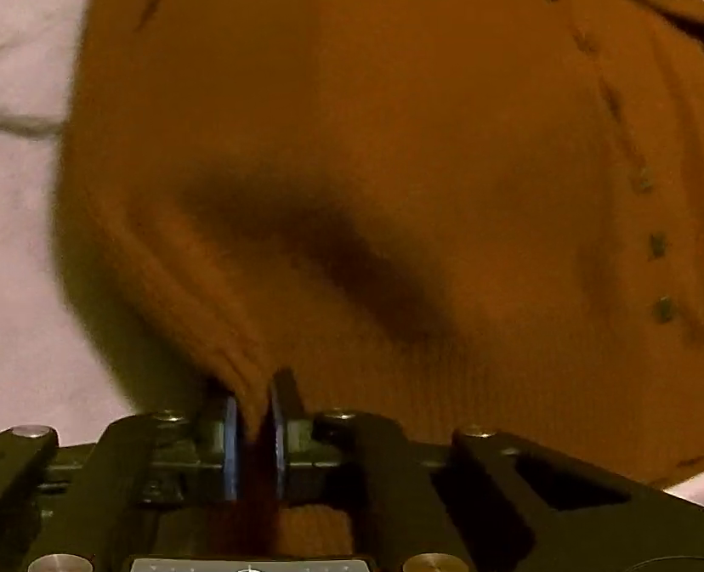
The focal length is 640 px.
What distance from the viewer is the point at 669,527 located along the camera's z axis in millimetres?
69

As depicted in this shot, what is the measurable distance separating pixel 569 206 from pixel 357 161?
3.96 inches

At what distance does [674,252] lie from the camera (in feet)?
0.90

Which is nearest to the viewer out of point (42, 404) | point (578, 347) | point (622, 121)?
point (42, 404)

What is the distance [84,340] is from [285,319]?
0.05 metres

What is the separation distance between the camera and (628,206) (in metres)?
0.26

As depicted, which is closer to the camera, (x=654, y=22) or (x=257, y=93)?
(x=257, y=93)

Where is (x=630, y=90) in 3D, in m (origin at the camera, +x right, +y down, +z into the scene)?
(0.154, -0.100, 0.307)

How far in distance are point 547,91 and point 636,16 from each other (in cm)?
16.9

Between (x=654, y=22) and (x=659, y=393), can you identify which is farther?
(x=654, y=22)

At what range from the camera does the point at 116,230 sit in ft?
0.47

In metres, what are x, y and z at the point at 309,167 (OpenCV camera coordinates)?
(-0.012, -0.034, 0.178)

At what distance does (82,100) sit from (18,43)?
3.7cm

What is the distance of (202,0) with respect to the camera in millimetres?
198

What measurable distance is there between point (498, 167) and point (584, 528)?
173 mm

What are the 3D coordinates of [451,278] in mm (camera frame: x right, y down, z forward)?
(31, -2, 195)

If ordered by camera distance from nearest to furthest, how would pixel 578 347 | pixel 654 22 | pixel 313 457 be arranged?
pixel 313 457, pixel 578 347, pixel 654 22

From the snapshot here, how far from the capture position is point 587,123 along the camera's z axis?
268 millimetres

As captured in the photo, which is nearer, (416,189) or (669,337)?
(416,189)

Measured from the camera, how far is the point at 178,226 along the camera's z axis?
157 millimetres

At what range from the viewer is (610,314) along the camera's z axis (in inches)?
9.16

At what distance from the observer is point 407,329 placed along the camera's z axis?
185mm
